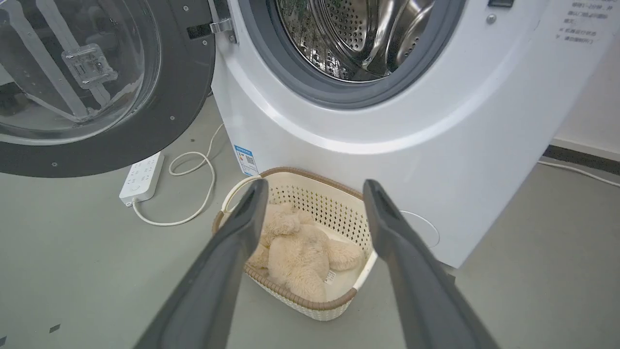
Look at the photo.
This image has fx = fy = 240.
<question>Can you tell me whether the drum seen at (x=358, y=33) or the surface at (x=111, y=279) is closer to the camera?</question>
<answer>The surface at (x=111, y=279)</answer>
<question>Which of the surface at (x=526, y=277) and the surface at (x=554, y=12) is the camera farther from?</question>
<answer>The surface at (x=526, y=277)</answer>
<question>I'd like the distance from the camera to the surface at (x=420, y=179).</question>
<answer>15.2 in</answer>
